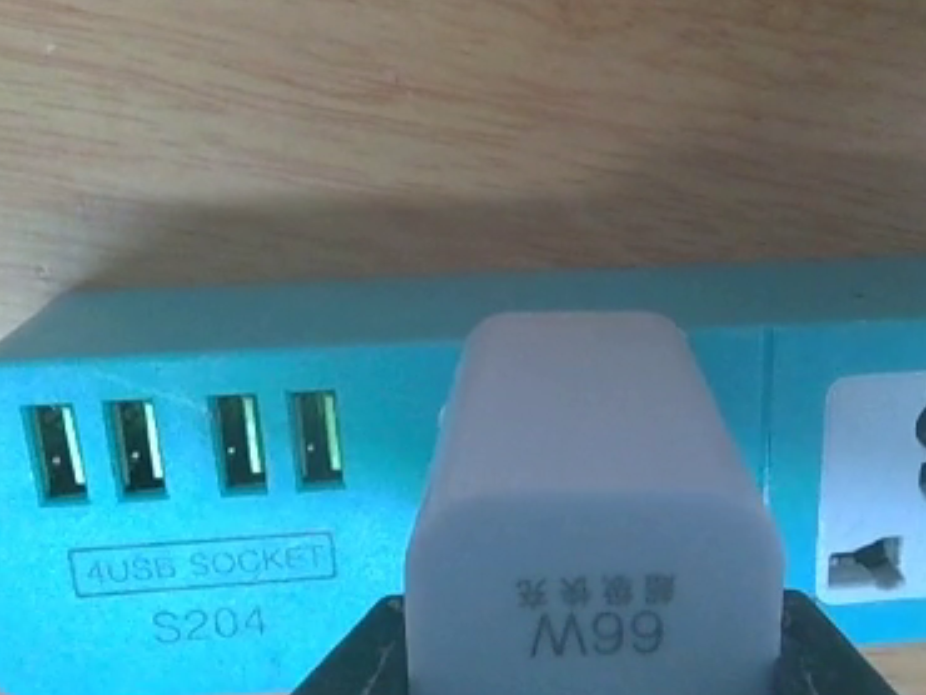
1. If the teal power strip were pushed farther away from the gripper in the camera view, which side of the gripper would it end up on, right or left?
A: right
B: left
B
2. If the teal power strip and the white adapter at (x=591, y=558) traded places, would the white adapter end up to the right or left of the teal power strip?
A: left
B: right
A
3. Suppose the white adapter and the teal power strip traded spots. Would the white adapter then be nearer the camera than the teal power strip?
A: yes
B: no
B
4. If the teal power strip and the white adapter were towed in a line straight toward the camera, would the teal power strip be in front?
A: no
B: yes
A
